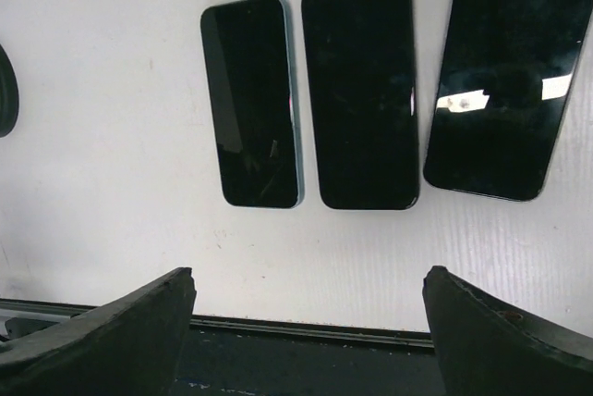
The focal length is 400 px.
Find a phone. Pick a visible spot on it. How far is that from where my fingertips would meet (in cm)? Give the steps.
Where the fingertips would meet: at (310, 273), depth ~ 14.9 cm
Phone: at (513, 46), depth ~ 22.0 cm
Forward = object depth - fingertip depth = 22.0 - 14.9 = 7.1 cm
Right of the fingertips ~ 11.2 cm
Down from the fingertips ~ -11.7 cm
Total distance = sqrt(forward**2 + right**2 + down**2) = sqrt(7.1**2 + 11.2**2 + (-11.7)**2) = 17.7 cm
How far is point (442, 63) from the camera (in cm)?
23.7
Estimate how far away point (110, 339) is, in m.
0.087
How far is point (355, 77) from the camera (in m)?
0.260
